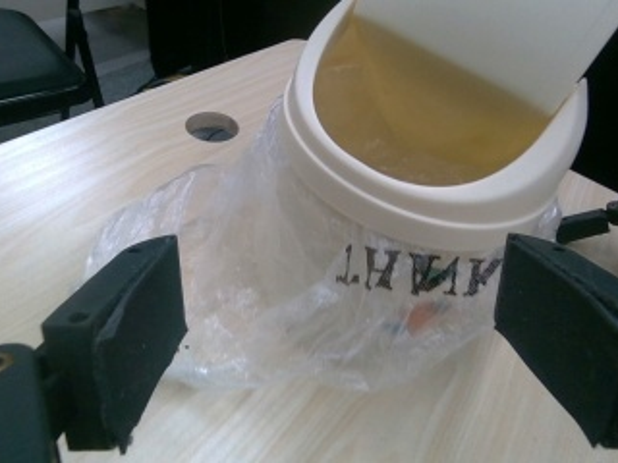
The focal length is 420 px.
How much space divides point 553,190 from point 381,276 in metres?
0.08

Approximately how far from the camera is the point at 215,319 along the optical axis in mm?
246

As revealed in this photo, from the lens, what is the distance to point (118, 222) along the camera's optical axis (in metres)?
0.23

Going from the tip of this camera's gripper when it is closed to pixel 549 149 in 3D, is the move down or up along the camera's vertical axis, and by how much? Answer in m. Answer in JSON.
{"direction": "up", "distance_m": 0.038}

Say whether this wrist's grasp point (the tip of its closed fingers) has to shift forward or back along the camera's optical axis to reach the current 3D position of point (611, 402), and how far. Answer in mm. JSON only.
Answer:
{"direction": "back", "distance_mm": 47}

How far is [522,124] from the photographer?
0.541 feet

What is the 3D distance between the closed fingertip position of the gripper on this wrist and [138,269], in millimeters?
53

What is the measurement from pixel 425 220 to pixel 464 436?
0.15 metres

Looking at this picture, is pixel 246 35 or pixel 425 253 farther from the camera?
pixel 246 35

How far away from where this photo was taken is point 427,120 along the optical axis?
0.665ft

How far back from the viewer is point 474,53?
155 millimetres

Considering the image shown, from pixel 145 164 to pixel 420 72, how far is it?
246 millimetres

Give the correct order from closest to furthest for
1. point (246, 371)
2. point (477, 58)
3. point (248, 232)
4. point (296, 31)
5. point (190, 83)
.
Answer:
1. point (477, 58)
2. point (246, 371)
3. point (248, 232)
4. point (190, 83)
5. point (296, 31)

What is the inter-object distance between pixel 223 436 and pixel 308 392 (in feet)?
0.17

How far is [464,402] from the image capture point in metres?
0.25

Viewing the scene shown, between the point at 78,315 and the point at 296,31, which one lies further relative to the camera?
the point at 296,31

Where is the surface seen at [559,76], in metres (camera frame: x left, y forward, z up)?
(-0.087, 0.148, 0.054)

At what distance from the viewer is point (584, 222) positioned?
1.170 feet

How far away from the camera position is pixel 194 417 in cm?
21.8

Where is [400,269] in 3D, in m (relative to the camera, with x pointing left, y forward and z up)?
(-0.037, 0.171, -0.015)

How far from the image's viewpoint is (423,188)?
0.16 meters

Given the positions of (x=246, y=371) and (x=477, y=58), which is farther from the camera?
(x=246, y=371)

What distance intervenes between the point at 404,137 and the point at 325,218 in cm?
8.2

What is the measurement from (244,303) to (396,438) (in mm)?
114

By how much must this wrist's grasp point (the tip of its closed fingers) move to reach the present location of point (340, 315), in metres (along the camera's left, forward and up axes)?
(-0.007, 0.072, -0.030)

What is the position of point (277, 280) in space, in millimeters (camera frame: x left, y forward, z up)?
(17, 227, -27)

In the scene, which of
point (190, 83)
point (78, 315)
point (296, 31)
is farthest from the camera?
point (296, 31)
